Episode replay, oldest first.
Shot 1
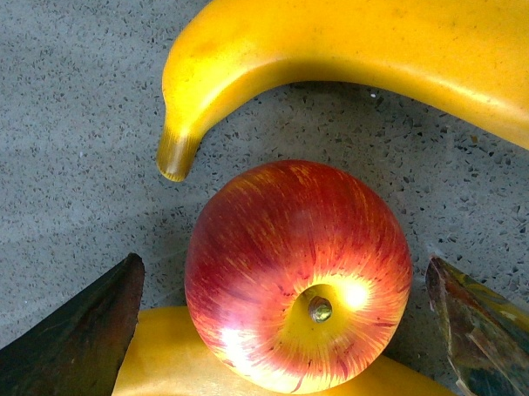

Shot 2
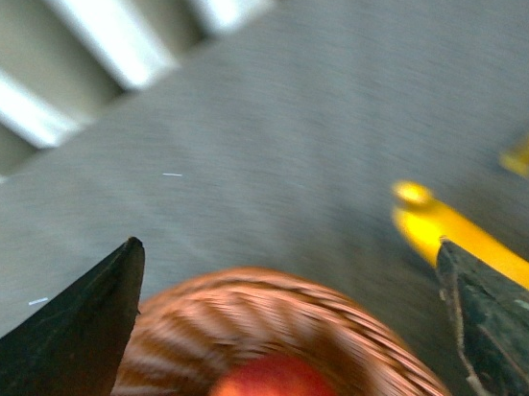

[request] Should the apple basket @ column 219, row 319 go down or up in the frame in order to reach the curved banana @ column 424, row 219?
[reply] up
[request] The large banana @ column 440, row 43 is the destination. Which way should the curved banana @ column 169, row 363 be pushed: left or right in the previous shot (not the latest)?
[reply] right
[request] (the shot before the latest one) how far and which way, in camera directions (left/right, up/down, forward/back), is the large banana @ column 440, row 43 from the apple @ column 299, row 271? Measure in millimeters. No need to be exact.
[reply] right: 42 / up: 63 / forward: 8
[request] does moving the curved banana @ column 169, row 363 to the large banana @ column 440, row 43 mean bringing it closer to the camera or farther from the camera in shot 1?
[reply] closer
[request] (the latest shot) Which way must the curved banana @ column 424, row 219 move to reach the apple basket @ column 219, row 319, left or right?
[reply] left
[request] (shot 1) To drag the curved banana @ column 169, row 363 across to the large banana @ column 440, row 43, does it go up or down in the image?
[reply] up
